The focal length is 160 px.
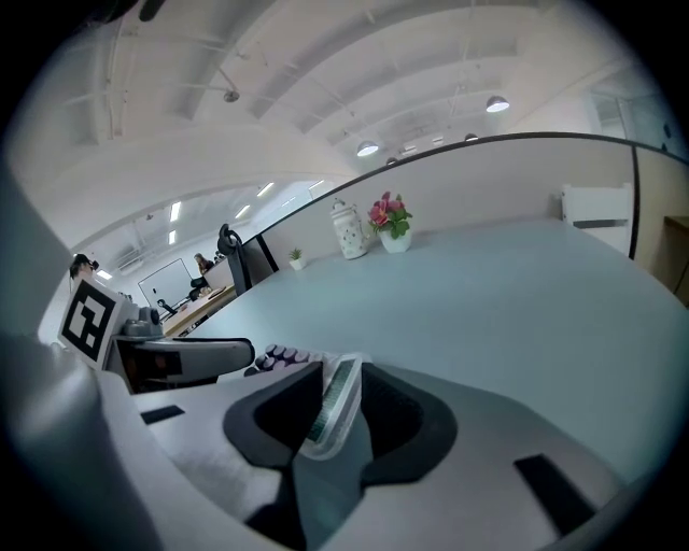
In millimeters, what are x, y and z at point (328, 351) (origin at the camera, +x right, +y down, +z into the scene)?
(-19, 89, 194)

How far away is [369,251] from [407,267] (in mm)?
217

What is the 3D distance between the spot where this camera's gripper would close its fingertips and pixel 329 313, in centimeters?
16.8

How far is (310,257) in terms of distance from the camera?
776mm

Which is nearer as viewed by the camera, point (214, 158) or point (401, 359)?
point (401, 359)

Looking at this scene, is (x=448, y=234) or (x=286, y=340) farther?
(x=448, y=234)

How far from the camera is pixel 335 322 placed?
0.245 meters

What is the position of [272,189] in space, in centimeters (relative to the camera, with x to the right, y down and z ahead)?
(-219.2, -278.6, 438.1)

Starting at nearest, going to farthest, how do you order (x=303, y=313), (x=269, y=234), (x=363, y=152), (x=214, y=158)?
(x=303, y=313) → (x=269, y=234) → (x=214, y=158) → (x=363, y=152)

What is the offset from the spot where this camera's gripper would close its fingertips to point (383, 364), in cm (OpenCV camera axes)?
(4.6, 3.1, 4.2)

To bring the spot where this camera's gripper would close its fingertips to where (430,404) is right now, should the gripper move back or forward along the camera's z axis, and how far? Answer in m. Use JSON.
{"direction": "back", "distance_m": 0.053}

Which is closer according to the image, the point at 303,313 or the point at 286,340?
the point at 286,340

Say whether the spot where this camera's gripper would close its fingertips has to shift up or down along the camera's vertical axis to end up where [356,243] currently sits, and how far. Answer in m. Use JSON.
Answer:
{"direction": "up", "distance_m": 0.165}

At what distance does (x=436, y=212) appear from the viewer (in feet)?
1.475

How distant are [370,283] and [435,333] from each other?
0.177 m

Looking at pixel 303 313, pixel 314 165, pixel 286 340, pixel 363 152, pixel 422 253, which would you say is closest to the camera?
pixel 286 340

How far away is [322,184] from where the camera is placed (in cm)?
471.7

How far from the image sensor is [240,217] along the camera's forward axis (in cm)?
444.6

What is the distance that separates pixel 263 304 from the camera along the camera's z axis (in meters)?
0.453

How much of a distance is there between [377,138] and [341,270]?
19.509 feet

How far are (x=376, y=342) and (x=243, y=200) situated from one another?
5408mm

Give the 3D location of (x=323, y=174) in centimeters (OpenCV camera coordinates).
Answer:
(-56.0, -286.9, 393.4)

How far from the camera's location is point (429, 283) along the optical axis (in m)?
0.243

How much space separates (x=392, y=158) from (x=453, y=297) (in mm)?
6420

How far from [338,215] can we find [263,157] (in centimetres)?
330.6

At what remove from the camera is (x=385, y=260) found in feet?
1.302

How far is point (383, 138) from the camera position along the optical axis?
421.0 centimetres
